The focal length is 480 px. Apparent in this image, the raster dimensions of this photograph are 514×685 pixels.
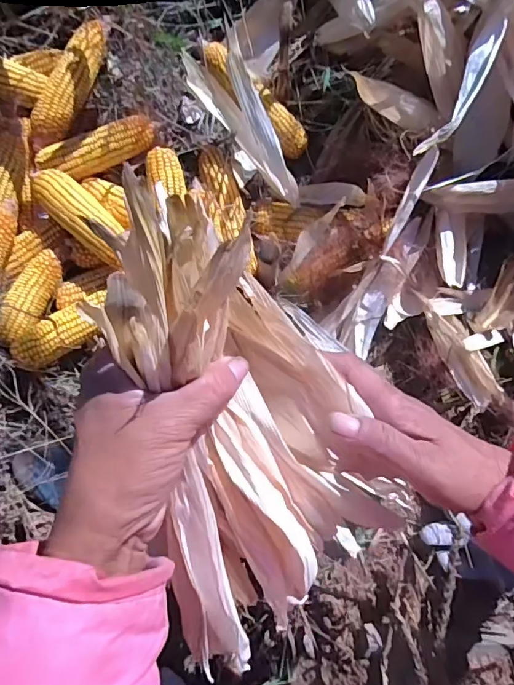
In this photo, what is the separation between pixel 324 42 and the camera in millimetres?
740

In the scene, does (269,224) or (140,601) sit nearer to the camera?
(140,601)

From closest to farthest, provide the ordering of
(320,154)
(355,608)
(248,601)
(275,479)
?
(275,479)
(248,601)
(355,608)
(320,154)

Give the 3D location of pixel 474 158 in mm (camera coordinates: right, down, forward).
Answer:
(310, -262, 682)

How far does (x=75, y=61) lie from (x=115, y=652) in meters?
0.691

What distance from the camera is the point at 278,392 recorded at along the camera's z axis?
0.877ft

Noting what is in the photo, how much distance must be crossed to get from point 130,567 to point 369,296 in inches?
20.80

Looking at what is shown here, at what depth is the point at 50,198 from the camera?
60.0 cm

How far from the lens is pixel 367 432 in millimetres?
258

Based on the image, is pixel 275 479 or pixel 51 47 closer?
pixel 275 479

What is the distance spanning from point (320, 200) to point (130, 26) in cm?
35.6

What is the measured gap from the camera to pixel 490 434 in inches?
25.63

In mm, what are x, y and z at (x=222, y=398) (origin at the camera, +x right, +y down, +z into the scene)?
(-16, 26, 224)

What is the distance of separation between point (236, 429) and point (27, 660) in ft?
0.418

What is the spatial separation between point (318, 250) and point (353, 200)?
3.52 inches

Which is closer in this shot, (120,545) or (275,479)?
(120,545)

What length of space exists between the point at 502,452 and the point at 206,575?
0.185 metres

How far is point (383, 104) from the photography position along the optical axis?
0.596m

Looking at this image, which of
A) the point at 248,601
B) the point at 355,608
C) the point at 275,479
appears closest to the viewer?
the point at 275,479

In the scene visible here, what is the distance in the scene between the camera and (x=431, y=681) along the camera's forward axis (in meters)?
0.545

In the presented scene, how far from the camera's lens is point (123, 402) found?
0.699 ft

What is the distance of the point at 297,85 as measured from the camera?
747 mm

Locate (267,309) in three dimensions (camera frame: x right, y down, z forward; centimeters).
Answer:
(0.5, -1.6, 23.0)
